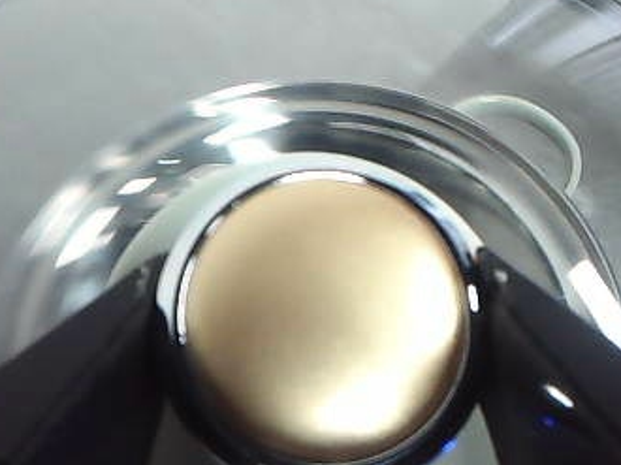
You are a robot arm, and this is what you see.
**Question:** With the gripper opened to 2cm, will the round knob located at [326, 288] fit between the fingers? Write 1 for yes and 0 for no.
**Answer:** 0

